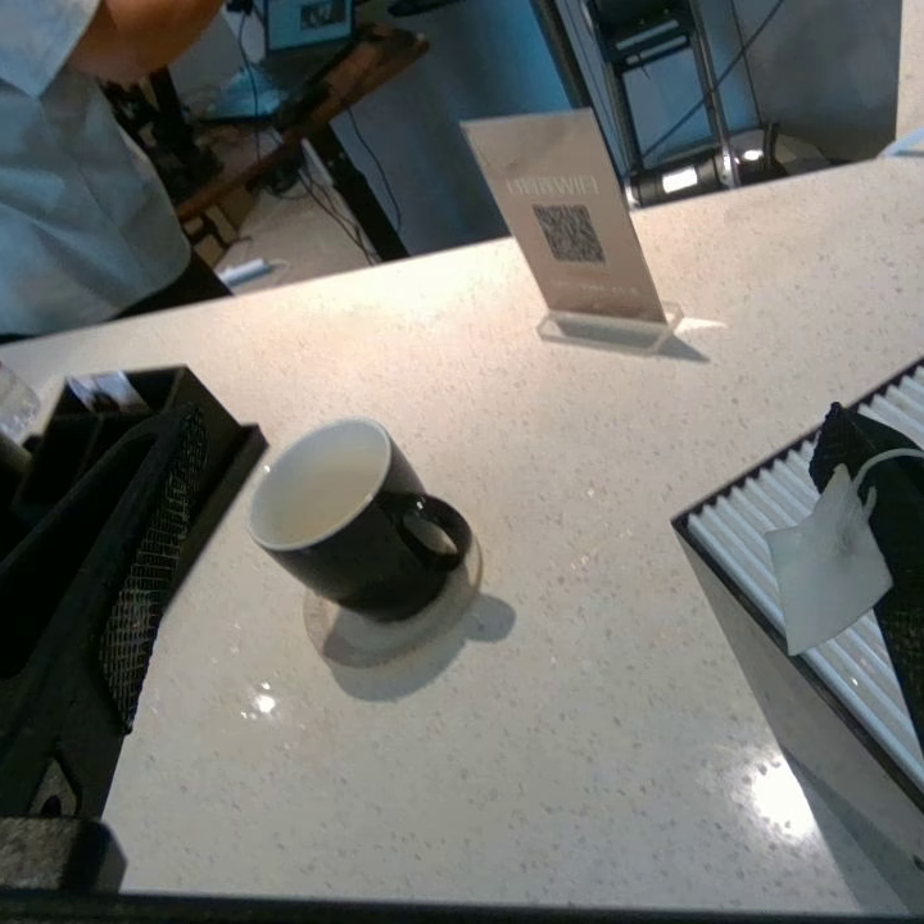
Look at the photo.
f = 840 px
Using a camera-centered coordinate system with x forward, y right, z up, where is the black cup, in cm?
(41.1, -5.3, -2.6)

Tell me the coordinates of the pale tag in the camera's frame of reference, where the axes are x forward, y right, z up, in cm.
(10.9, 4.9, -1.1)

